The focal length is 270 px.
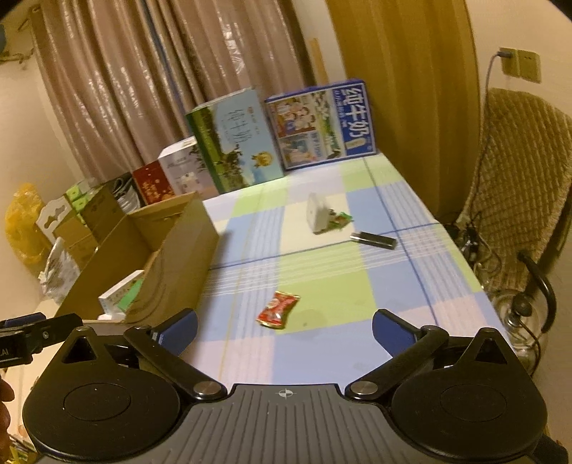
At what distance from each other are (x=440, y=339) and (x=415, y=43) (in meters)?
0.92

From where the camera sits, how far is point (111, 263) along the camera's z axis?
0.50 m

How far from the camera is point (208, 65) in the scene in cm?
128.4

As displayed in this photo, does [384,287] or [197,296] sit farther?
[197,296]

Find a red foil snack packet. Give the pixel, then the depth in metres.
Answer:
(278, 309), 0.391 metres

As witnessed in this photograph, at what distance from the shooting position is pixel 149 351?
0.07 m

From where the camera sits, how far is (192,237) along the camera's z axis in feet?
1.60

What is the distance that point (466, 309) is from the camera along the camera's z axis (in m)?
0.30

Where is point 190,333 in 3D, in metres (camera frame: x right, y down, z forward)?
(-0.044, 0.040, 0.113)

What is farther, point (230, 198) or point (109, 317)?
point (230, 198)

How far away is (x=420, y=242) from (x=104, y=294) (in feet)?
2.00

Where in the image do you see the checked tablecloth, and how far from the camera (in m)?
[321, 271], 0.452 m

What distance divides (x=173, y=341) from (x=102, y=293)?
0.50 m

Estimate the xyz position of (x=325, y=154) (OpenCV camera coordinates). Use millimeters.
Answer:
(115, -273, 754)

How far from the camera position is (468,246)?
27.40 inches

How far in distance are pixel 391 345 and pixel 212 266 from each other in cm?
48.0

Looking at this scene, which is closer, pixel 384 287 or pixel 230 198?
pixel 384 287

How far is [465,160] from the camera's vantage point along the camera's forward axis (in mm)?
843

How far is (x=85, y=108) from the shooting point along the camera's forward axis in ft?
4.40
